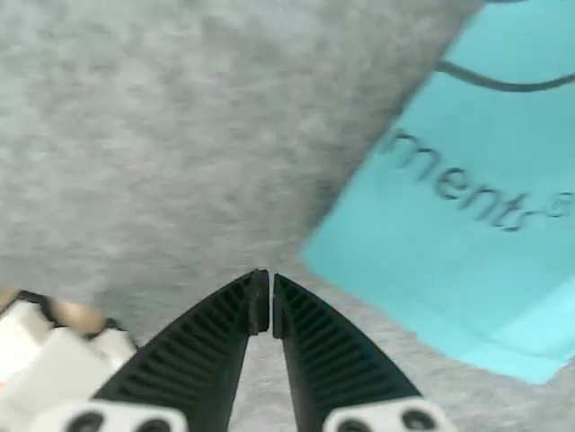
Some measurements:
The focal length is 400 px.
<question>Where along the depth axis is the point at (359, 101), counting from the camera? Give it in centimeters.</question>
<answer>16.8 cm.</answer>
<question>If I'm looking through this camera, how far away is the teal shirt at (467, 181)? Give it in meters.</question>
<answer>0.155 m.</answer>
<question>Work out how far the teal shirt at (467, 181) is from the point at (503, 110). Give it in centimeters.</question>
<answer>2.8 cm.</answer>
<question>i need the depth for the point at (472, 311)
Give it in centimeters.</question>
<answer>17.8 cm.</answer>
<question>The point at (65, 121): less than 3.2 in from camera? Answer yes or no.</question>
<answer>No.</answer>
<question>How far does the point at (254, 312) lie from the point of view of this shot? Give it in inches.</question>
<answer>4.6 in.</answer>
